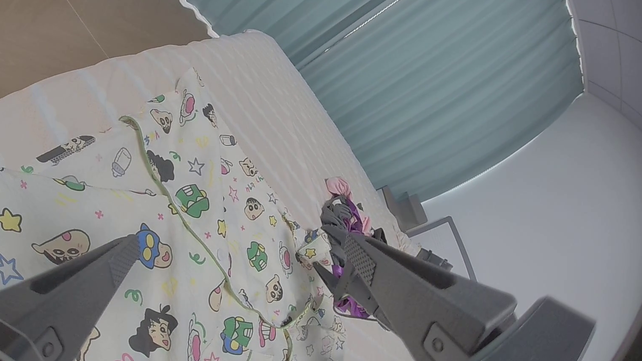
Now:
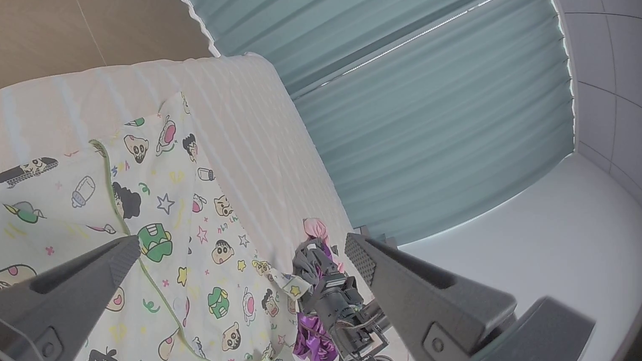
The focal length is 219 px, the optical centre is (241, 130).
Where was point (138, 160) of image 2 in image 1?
[166, 131]
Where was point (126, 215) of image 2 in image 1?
[162, 179]
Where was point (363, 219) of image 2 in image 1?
[384, 179]
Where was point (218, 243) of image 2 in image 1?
[249, 200]
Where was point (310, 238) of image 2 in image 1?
[334, 195]
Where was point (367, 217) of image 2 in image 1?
[388, 177]
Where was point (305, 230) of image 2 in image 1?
[329, 189]
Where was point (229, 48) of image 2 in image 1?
[227, 29]
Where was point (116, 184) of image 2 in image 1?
[150, 152]
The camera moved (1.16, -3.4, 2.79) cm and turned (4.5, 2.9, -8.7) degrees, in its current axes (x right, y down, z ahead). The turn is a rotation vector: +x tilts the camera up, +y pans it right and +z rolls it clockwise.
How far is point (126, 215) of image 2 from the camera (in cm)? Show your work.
In image 1: (162, 179)
Lens distortion: too large to triangulate
Depth by eye ~ 23.0 cm
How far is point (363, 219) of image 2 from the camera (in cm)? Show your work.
In image 1: (384, 179)
Lens distortion: too large to triangulate
Depth by eye ~ 171.6 cm
